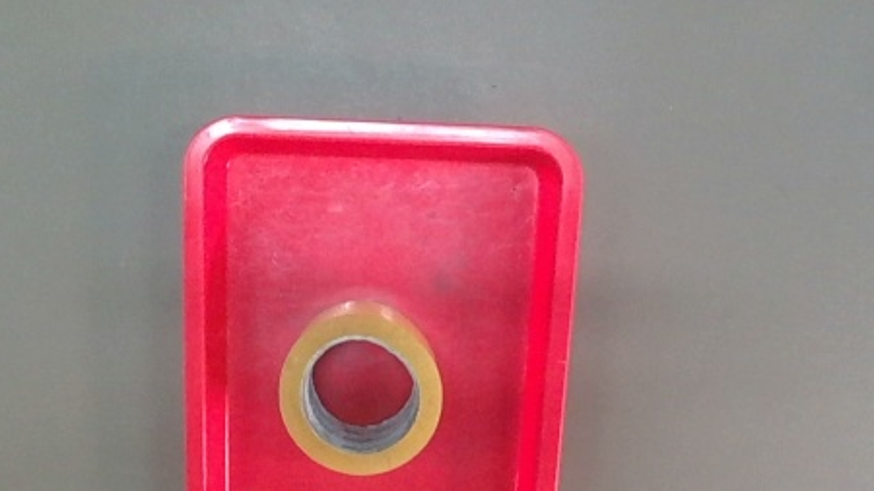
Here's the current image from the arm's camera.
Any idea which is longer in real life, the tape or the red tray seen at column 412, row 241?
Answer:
The red tray
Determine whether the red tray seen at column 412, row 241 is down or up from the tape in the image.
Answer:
Up
